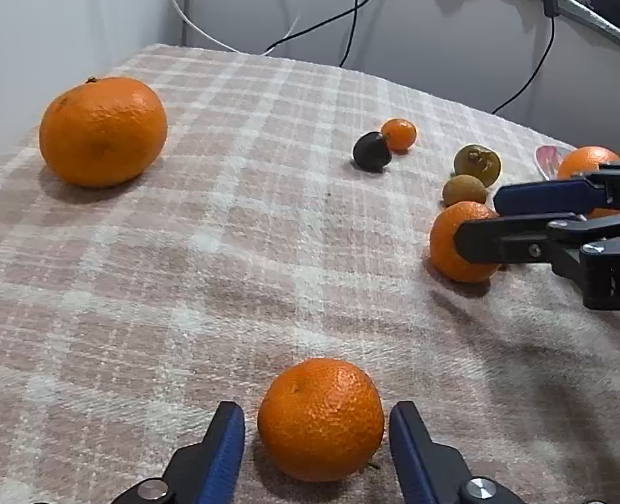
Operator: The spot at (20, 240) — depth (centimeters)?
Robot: 16.2 centimeters
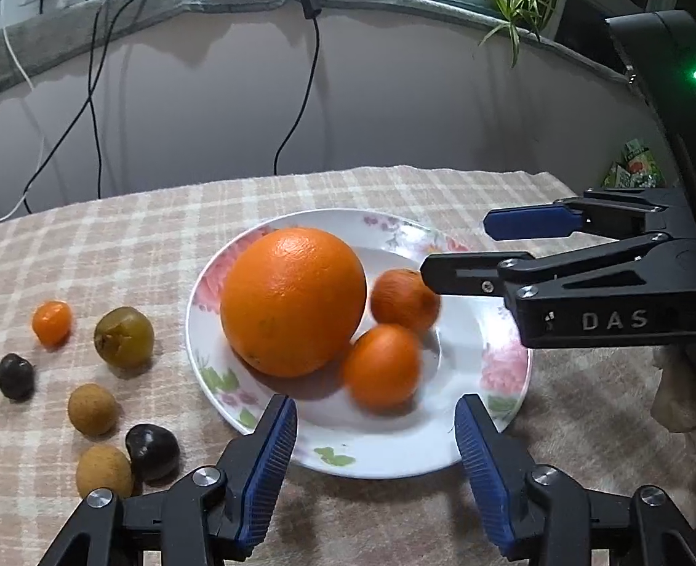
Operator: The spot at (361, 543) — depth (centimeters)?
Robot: 12.9 centimeters
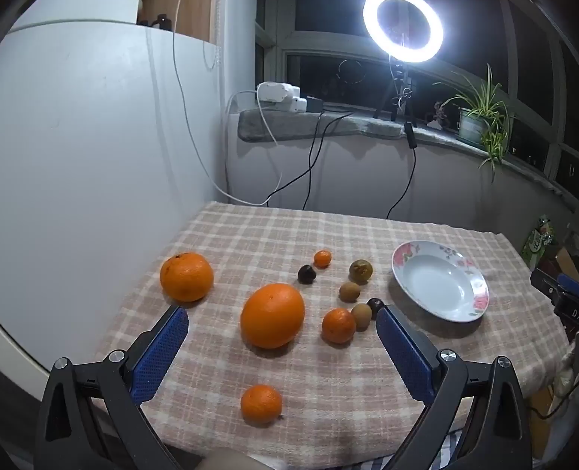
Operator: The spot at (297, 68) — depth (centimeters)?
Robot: 106.0 centimeters
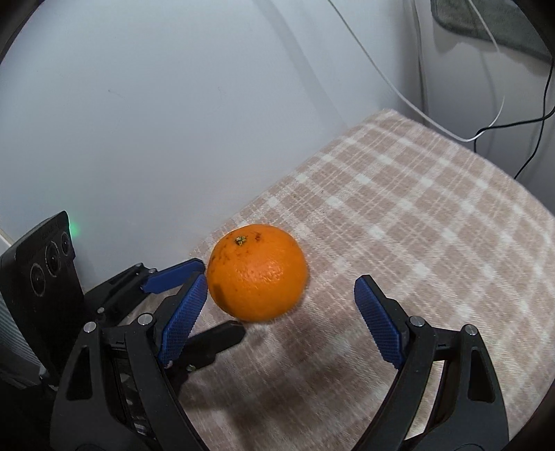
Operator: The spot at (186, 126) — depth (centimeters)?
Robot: 15.7 centimeters
